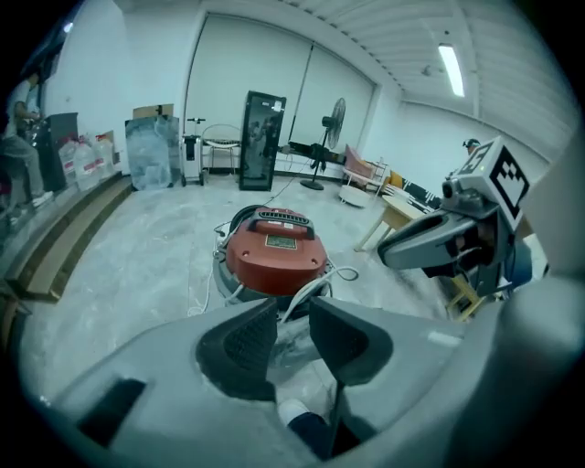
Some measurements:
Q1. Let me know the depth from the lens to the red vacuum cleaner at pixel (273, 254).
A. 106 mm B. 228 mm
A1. B

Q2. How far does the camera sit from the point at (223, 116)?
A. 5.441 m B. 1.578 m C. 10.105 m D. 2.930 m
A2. B

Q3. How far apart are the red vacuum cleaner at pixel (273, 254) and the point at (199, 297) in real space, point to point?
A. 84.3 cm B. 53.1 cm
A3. B

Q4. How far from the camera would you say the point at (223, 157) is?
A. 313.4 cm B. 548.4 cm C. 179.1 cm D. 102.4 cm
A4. C

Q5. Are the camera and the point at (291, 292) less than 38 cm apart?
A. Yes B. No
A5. A

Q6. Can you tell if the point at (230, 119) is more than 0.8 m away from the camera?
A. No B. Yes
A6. B

